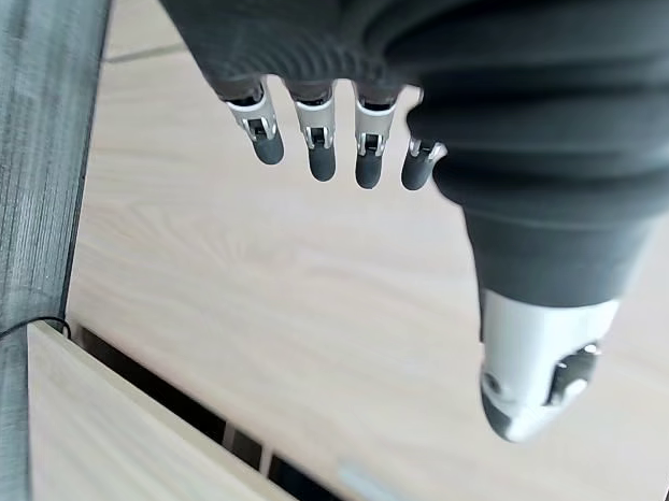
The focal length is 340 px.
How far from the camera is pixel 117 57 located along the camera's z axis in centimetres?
56.7

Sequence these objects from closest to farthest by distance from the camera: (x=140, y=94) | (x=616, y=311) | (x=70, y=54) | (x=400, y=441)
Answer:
(x=616, y=311) → (x=400, y=441) → (x=140, y=94) → (x=70, y=54)

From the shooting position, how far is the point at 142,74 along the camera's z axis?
0.531 m

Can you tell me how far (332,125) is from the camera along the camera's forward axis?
0.166m

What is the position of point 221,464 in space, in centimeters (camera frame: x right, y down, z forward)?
(-12.1, 23.0, 35.2)

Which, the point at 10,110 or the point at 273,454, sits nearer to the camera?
the point at 273,454

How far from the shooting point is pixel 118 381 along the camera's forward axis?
0.476 m

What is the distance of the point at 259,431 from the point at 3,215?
0.554 meters

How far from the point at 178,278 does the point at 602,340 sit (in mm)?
469

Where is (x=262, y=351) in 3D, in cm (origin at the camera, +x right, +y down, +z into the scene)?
(-8.1, 11.5, 38.0)

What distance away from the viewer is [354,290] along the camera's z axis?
327 mm

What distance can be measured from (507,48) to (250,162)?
1.266ft

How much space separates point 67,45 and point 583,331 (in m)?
0.809

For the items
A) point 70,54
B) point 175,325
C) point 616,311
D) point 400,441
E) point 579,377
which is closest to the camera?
point 579,377

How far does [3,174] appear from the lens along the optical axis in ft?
1.816

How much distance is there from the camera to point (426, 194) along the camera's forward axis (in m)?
0.294

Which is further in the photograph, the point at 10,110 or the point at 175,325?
the point at 10,110

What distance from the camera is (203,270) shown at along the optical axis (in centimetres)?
44.2

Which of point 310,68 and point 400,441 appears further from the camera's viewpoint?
point 400,441

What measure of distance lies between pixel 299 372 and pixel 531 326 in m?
0.321

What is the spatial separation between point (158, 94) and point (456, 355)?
0.526 meters

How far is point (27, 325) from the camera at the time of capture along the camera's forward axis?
1.992 feet

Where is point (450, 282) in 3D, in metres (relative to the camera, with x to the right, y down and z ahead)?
(0.098, 0.027, 0.279)
